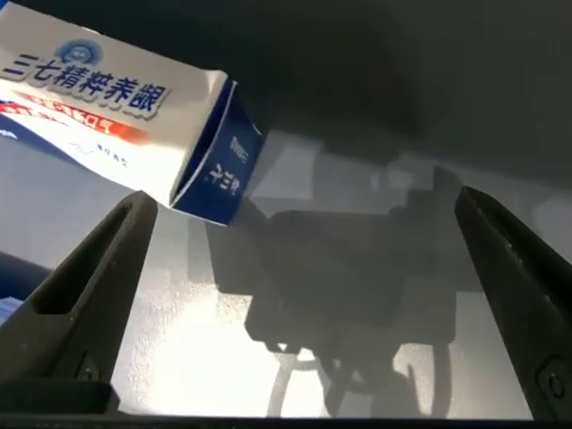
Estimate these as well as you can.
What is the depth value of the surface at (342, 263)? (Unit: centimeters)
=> Looks like 15.9 centimeters.
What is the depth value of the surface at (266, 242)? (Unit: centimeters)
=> Looks like 16.2 centimeters.
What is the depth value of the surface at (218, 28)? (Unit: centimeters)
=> Looks like 17.0 centimeters.
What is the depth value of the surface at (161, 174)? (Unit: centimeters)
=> Looks like 10.7 centimeters.
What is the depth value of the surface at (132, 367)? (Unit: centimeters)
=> Looks like 16.2 centimeters.
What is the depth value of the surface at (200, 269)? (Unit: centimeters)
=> Looks like 16.3 centimeters.
